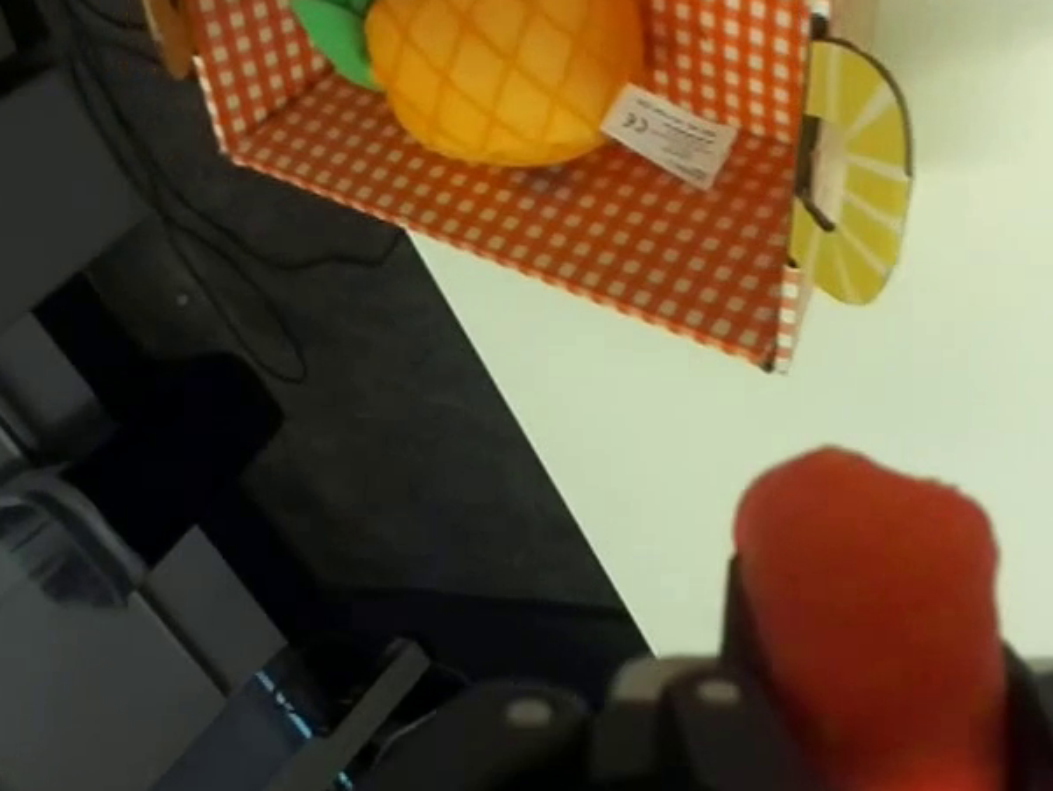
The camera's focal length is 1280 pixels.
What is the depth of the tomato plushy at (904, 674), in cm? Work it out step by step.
Actual span ≈ 2.6 cm
Edge pixels: (771, 684), (1005, 668)
Span in pixels = √((1005 − 771)² + (684 − 668)²) = 235 px
Depth = focal length × actual span ÷ span in pixels = 1280 × 2.6 ÷ 235 = 14.2 cm
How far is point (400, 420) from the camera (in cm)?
245.1
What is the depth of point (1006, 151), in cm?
44.9
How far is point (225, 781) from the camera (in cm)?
293.4
